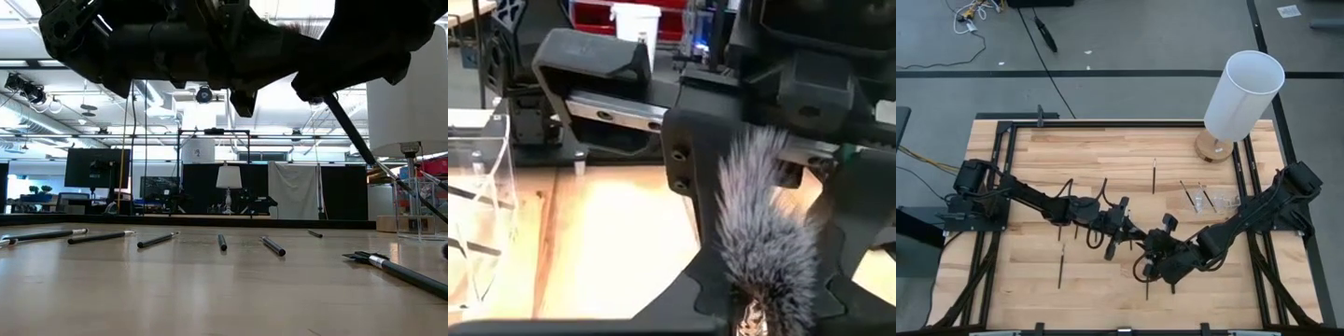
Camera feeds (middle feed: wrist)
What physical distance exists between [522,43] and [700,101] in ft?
1.061

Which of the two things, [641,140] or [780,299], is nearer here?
[780,299]

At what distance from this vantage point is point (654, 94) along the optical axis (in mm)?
140

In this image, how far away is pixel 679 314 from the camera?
0.197 ft

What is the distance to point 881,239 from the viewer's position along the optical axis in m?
0.383

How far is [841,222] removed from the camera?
4.64 inches

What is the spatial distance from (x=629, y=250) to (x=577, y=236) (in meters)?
0.052

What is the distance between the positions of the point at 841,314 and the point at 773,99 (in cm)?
8.3

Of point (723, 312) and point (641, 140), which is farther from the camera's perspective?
point (641, 140)

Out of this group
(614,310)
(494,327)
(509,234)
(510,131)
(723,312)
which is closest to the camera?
(494,327)

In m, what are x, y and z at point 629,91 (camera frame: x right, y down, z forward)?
(-0.014, -0.027, 0.141)

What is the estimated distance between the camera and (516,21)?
15.19 inches

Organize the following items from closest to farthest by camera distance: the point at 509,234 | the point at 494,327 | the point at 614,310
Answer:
the point at 494,327, the point at 614,310, the point at 509,234

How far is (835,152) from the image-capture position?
0.129 metres

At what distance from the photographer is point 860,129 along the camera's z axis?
126mm

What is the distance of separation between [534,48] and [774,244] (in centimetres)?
37.7

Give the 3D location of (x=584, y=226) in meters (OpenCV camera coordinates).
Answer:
(-0.083, 0.057, 0.384)

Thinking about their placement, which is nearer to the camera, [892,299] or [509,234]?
[892,299]

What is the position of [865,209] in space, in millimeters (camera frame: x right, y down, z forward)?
(61, 13, 116)

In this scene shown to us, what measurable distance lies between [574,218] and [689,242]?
0.117m

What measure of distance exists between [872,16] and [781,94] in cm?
3.3

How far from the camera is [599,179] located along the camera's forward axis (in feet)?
1.521

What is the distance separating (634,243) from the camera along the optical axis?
36.7 cm
